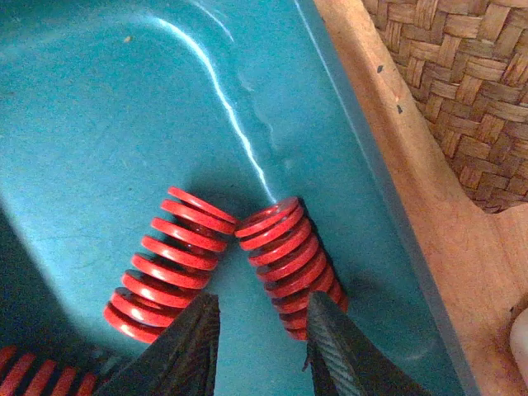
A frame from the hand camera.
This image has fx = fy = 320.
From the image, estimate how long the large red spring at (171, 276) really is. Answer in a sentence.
Lengthwise, the large red spring at (171, 276) comes in at around 5.1 cm.
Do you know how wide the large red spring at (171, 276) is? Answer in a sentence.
To fit around the large red spring at (171, 276), the fingers should spread 2.7 cm.
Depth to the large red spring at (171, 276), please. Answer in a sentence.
The distance from the camera to the large red spring at (171, 276) is 11.0 cm.
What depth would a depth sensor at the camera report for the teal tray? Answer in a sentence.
Along the camera's viewing axis, the teal tray is 13.9 cm out.
